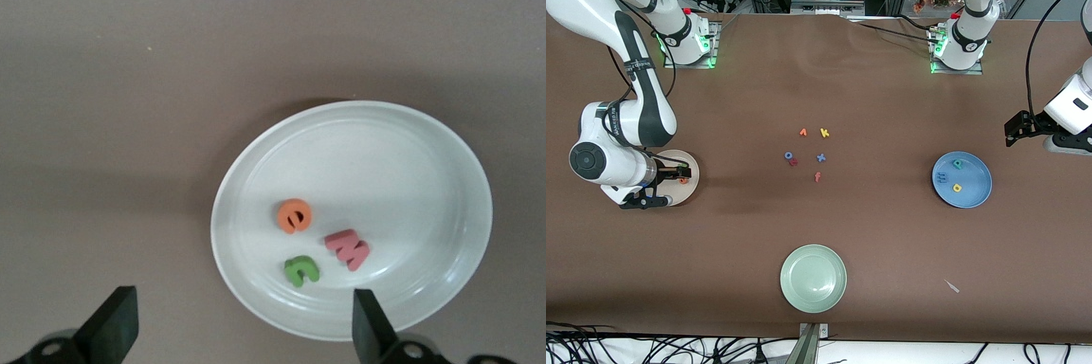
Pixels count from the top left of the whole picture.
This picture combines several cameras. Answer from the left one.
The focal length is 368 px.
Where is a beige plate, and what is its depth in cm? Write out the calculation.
Position in the image: (441, 170)
Endpoints: (213, 247), (490, 192)
Size in pixels = √((490 − 213)² + (247 − 192)²) = 282 px
Actual size ≈ 19.5 cm
Distance = focal length × actual size / size in pixels = 368 × 19.5 / 282 = 25.4 cm
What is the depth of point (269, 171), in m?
0.264
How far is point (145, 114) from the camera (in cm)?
25.8
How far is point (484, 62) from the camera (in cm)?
23.9
